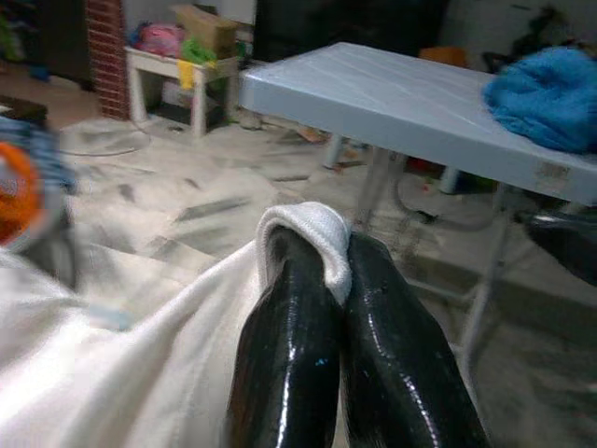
**Question:** what is distance of pixel (368, 208) to the camera
**Answer:** Pixel (368, 208) sits about 95.6 cm away.

**Question:** How far does pixel (291, 260) lie from the point of view of this shot?
**Answer:** Depth: 7.2 cm.

**Question:** How far away does pixel (42, 216) sit from the point where this was shot?
**Answer:** Close to 45.8 cm.

**Question:** Camera-to-pixel (439, 126) range?
**Answer:** Approximately 46.8 cm.

